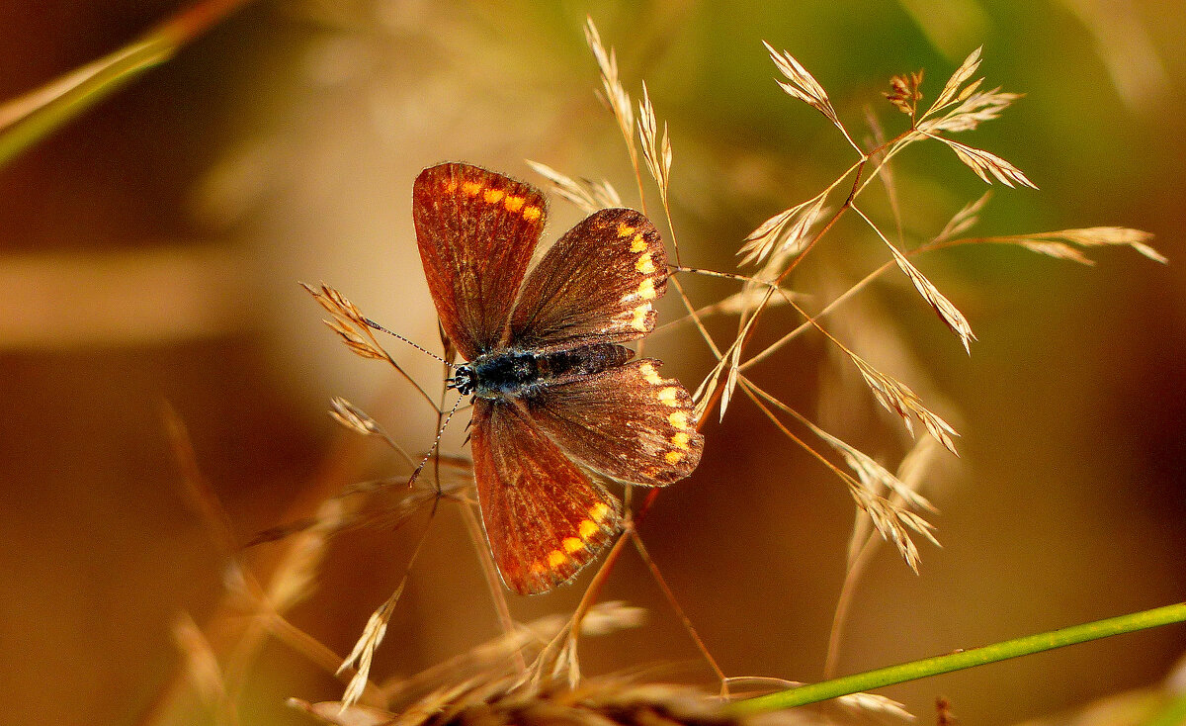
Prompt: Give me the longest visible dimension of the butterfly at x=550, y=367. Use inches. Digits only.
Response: 1.0

